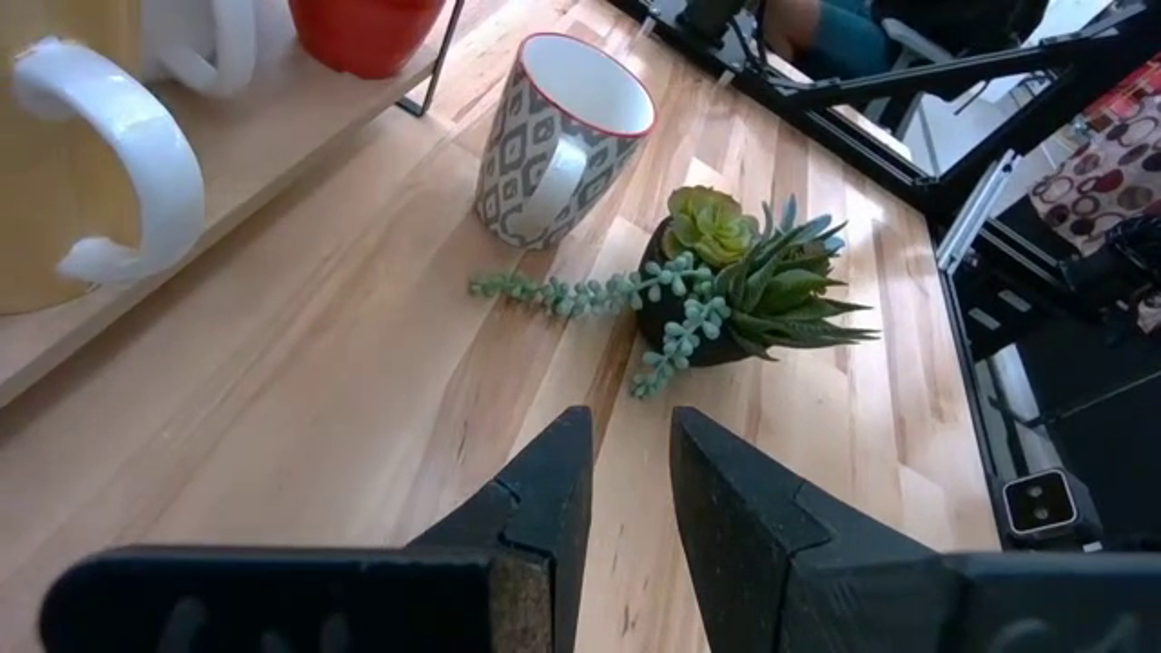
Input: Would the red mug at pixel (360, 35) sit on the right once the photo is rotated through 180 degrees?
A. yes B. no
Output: A
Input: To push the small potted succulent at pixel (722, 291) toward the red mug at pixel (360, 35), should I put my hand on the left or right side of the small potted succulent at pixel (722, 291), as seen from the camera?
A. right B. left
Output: A
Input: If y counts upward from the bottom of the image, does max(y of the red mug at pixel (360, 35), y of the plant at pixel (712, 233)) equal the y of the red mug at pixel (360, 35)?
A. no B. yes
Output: B
